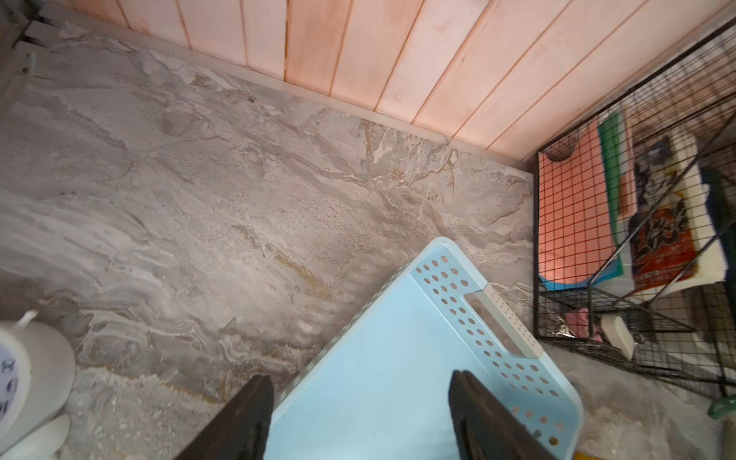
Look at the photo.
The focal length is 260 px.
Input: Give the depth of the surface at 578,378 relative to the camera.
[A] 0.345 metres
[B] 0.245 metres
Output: [A] 0.345 metres
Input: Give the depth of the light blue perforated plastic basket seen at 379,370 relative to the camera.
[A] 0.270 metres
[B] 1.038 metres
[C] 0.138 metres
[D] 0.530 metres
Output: [A] 0.270 metres
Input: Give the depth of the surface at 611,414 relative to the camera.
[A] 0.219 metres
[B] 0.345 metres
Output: [B] 0.345 metres
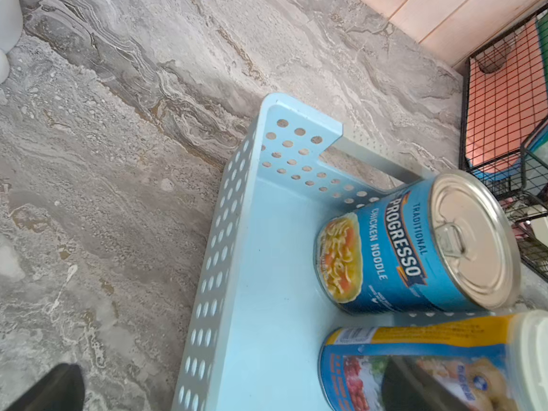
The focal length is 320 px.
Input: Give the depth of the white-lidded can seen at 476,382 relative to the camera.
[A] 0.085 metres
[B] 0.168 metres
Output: [B] 0.168 metres
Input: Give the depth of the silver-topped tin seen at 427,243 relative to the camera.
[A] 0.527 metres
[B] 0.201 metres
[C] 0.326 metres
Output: [B] 0.201 metres
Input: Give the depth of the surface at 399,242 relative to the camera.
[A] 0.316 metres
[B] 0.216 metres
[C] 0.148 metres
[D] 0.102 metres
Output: [B] 0.216 metres
